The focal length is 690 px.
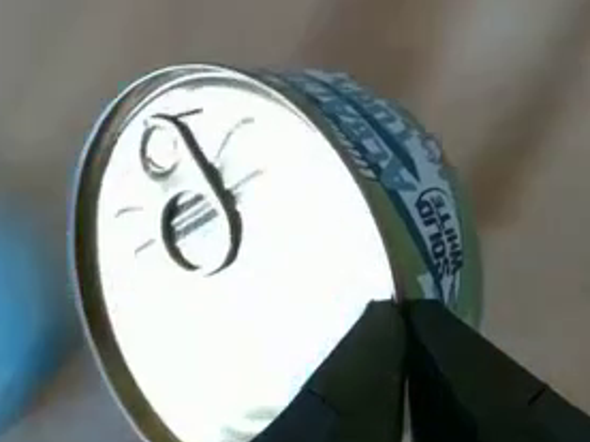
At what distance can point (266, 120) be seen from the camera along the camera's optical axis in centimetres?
12.1

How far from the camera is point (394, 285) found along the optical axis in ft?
0.35

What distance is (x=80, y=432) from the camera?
22.4cm

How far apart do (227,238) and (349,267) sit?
0.03 m

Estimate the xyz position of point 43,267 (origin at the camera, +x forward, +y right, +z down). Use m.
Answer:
(0.223, -0.078, 0.015)

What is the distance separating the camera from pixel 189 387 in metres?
0.14

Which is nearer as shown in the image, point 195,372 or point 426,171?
point 426,171

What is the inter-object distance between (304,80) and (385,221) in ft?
0.10

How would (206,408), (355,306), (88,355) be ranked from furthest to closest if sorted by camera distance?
1. (88,355)
2. (206,408)
3. (355,306)

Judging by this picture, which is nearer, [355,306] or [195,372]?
[355,306]

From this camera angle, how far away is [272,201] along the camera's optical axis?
0.403ft

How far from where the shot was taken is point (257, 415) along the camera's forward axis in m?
0.13

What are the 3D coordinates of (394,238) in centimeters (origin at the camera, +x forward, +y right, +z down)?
(10.9, 1.6, 0.3)

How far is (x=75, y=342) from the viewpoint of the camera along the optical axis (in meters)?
0.22

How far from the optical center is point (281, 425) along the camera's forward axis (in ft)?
0.22

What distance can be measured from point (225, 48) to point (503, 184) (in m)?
0.10

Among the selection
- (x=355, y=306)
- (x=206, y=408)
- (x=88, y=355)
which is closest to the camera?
(x=355, y=306)

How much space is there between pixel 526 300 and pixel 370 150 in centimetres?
12.5

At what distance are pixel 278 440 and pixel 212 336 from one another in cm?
7.3

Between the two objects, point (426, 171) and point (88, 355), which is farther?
point (88, 355)

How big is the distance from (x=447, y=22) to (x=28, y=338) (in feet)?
0.53

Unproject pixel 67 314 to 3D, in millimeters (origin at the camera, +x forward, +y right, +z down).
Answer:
(224, -71, 30)

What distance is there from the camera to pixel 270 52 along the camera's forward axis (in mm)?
222
